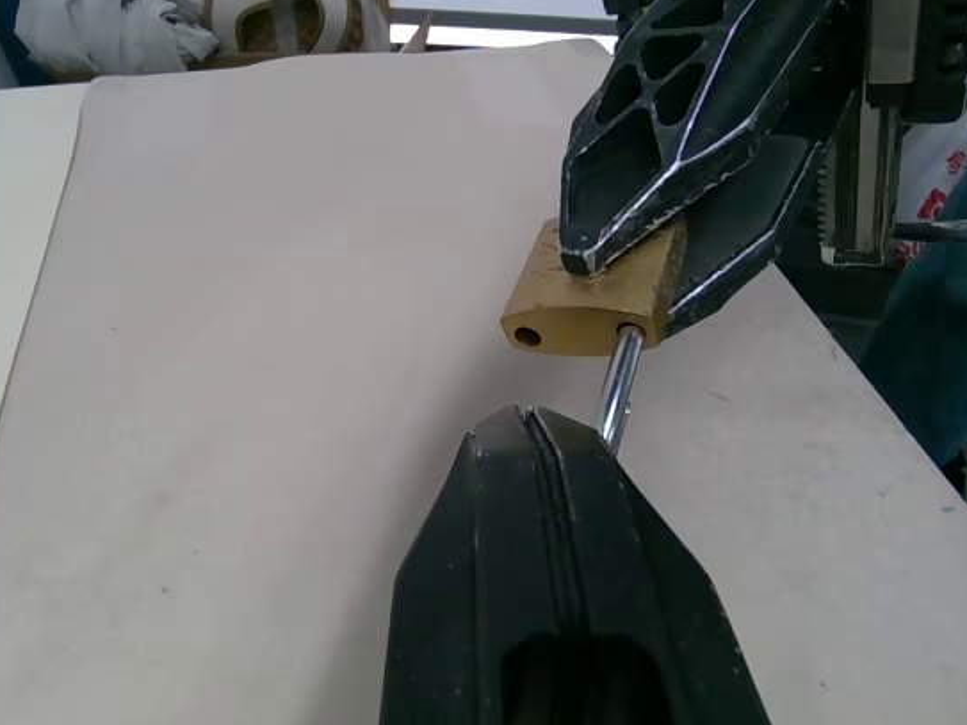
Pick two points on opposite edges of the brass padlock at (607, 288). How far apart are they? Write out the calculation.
Actual size ≈ 2.2 cm
Edge pixels: (513, 288), (670, 288)
Size in the image = 670 − 513 = 157 px
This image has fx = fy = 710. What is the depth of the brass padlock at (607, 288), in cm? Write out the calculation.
Depth = focal length × actual size ÷ size in the image = 710 × 2.2 ÷ 157 = 9.9 cm
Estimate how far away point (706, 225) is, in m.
0.108
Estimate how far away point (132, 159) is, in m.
0.418
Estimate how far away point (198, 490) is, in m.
0.259
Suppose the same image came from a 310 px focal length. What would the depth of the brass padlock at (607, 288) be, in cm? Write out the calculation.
Depth = focal length × actual size ÷ size in the image = 310 × 2.2 ÷ 157 = 4.3 cm
